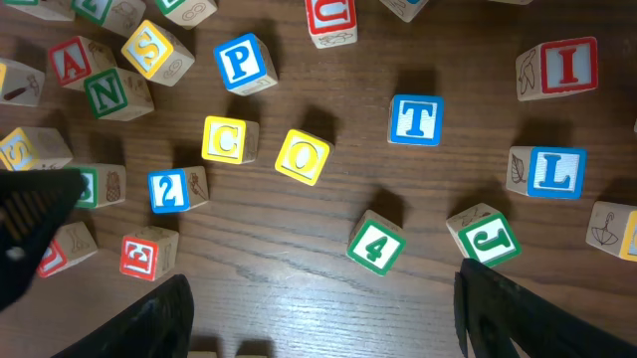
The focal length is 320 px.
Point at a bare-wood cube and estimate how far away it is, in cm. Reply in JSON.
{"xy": [611, 233], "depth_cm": 19.8}
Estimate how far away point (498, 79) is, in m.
0.218
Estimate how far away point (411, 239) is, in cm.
23.8
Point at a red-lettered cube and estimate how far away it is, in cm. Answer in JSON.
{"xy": [149, 247], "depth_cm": 23.8}
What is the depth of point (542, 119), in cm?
21.6
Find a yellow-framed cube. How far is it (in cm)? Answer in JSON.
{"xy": [306, 150], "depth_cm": 21.3}
